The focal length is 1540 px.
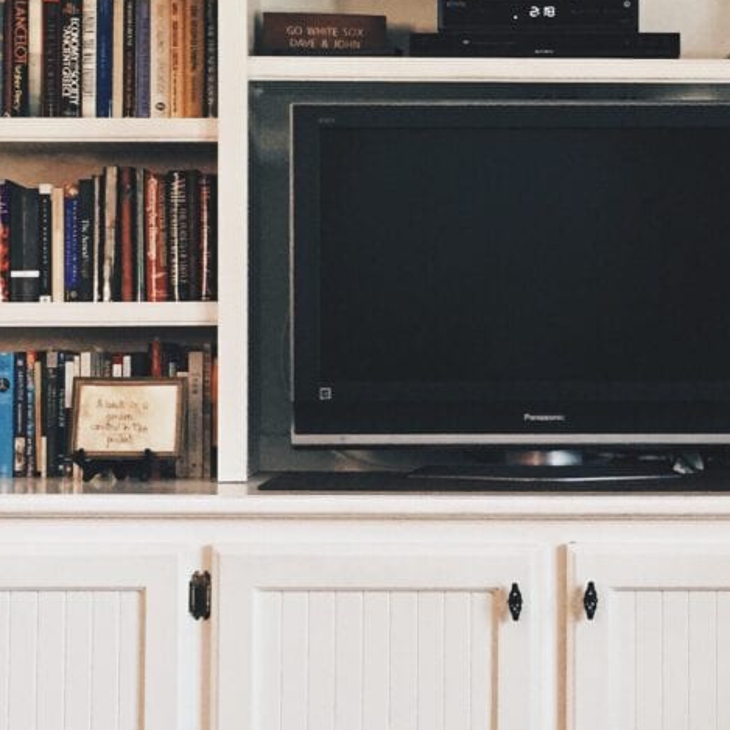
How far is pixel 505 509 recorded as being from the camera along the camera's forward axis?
2235mm

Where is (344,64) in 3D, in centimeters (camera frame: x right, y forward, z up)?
(-3, 246, 48)

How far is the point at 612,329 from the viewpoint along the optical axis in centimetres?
245

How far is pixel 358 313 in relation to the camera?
8.18 ft

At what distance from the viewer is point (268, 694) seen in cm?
225

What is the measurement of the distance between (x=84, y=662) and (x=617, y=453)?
2.90 feet

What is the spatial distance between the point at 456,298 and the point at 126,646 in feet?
2.41

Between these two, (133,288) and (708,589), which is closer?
(708,589)

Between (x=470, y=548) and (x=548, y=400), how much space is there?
0.34 meters

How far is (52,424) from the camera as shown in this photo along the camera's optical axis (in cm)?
263

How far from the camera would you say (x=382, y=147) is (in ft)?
8.14

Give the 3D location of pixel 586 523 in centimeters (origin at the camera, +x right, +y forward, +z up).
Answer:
(32, 223, -23)

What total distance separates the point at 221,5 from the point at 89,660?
102 centimetres

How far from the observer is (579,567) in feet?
7.25

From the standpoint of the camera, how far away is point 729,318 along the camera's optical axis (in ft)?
7.98

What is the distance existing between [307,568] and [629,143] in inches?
33.3

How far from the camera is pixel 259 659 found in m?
2.26

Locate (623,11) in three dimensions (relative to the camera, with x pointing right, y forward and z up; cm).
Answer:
(41, 244, 57)

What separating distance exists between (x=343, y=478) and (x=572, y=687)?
51 centimetres
